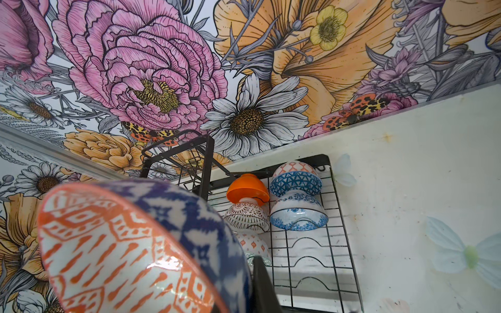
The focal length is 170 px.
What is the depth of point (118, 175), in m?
0.748
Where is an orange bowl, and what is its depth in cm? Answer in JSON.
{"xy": [248, 187], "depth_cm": 41.3}
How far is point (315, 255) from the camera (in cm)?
37.8
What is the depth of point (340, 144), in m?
0.457
